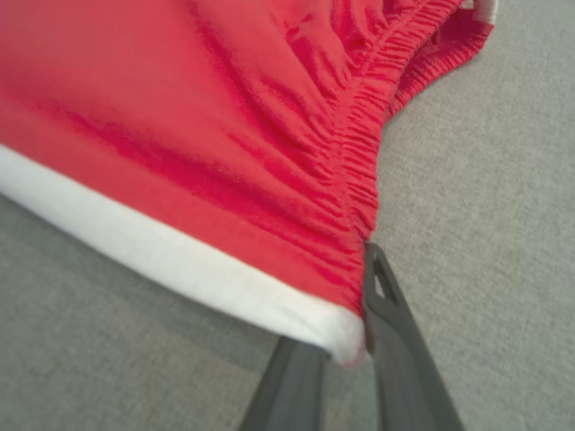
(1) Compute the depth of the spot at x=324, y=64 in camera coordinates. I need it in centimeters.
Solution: ~14 cm
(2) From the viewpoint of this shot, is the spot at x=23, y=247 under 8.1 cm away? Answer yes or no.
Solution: no
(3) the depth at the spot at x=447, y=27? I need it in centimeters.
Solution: ~18 cm
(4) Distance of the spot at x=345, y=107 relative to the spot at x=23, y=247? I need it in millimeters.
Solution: ~128 mm
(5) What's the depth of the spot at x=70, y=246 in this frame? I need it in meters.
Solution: ~0.14 m
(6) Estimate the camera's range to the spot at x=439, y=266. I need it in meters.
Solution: ~0.12 m
